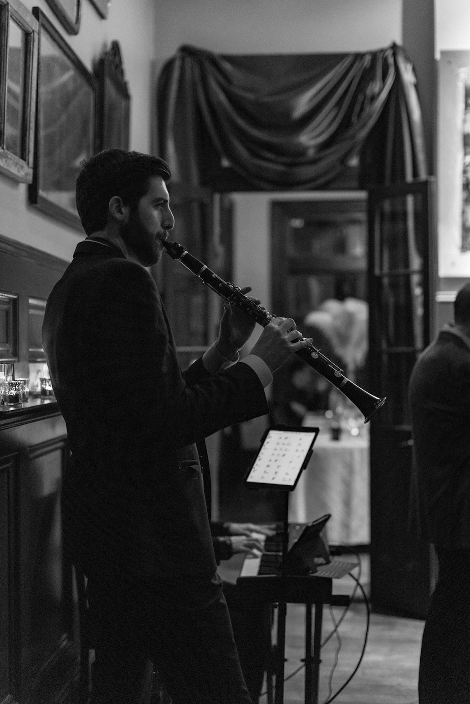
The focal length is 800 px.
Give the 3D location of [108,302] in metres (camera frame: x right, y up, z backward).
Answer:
(-0.24, 0.09, -1.53)

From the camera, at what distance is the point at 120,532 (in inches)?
62.6

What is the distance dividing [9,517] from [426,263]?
9.03 ft

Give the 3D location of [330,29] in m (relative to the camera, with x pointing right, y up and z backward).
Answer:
(0.56, 1.89, -4.70)

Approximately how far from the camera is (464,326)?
2.89 metres

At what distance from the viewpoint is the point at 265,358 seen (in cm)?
166

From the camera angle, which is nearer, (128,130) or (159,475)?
(159,475)

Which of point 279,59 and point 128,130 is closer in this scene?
point 128,130

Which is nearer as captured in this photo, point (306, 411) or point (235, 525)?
point (235, 525)

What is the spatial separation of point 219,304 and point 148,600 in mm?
3889

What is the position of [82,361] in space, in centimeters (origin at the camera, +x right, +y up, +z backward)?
(-29, -2, -155)

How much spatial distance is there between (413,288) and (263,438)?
2283 mm

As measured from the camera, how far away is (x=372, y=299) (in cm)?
455

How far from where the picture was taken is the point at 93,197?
5.51 ft

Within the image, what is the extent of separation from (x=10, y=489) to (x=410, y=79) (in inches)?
133

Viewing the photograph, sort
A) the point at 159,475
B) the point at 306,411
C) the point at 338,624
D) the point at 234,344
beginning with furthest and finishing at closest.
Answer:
the point at 306,411 > the point at 338,624 > the point at 234,344 > the point at 159,475

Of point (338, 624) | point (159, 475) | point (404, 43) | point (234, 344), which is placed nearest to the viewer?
point (159, 475)

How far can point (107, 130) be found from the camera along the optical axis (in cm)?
355

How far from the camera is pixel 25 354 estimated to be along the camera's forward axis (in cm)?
238

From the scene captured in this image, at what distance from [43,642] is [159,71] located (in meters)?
3.39

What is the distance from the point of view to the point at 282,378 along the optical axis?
782 cm

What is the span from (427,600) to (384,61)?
2961mm

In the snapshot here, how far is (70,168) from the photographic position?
3027 millimetres
